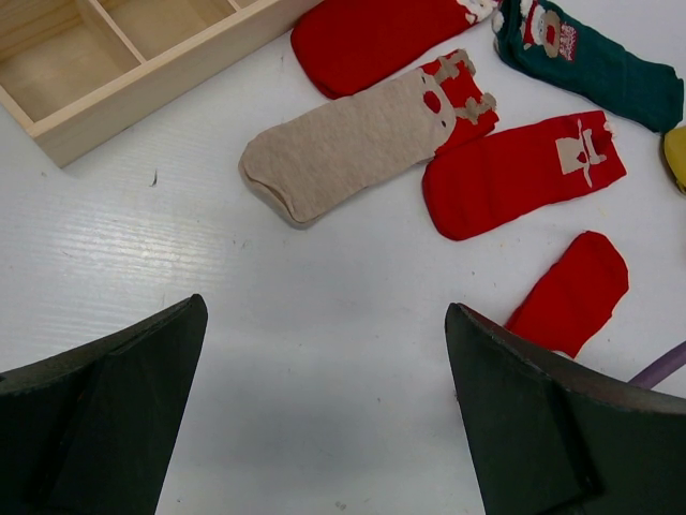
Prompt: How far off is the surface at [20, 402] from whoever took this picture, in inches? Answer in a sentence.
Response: The distance from the camera to the surface at [20, 402] comes out to 2.6 inches.

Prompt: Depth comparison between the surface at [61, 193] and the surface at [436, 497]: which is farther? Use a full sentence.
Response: Of the surface at [61, 193] and the surface at [436, 497], the one farther from the camera is the surface at [436, 497].

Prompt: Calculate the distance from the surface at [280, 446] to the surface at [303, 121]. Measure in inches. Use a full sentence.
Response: Going straight from the surface at [280, 446] to the surface at [303, 121] covers 9.9 inches.

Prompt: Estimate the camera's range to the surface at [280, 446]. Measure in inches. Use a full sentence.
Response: Looking through the camera, the surface at [280, 446] is about 12.3 inches away.

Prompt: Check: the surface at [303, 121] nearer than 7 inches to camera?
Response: nope

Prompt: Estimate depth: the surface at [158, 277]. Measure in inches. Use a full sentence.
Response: In this image, the depth of the surface at [158, 277] is roughly 11.8 inches.

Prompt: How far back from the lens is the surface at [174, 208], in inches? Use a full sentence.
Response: The z-distance from the camera to the surface at [174, 208] is 12.1 inches.

